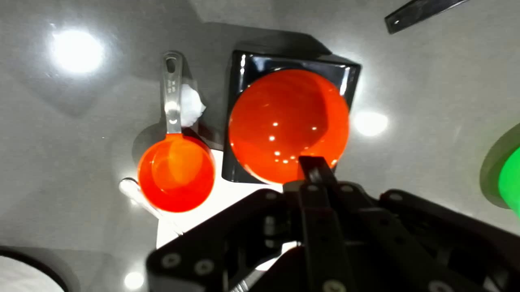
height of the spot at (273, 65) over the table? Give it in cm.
approximately 7.5 centimeters
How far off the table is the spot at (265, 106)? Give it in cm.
approximately 11.5 centimeters
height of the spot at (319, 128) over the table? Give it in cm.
approximately 12.7 centimeters
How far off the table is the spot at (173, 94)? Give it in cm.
approximately 2.0 centimeters
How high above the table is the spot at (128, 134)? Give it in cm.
approximately 0.0 centimeters
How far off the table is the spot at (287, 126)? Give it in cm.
approximately 12.5 centimeters
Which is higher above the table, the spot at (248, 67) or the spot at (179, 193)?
the spot at (248, 67)
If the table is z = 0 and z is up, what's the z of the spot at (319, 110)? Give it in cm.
approximately 12.3 centimeters
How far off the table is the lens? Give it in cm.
approximately 29.6 centimeters
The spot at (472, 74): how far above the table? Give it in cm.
approximately 0.0 centimeters
